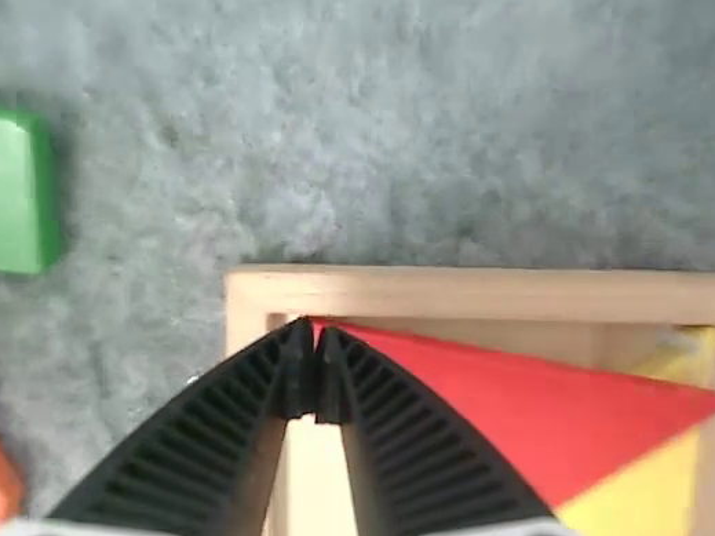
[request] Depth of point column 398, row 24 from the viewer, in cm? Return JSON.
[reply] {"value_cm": 13.2}
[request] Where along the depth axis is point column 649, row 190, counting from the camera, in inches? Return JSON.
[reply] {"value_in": 5.5}
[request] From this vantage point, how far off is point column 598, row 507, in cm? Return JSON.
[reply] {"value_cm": 15.3}
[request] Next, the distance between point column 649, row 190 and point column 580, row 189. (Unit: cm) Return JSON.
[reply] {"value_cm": 1.5}
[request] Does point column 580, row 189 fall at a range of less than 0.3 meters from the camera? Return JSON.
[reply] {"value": true}
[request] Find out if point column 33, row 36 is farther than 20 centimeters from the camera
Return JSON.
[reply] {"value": false}
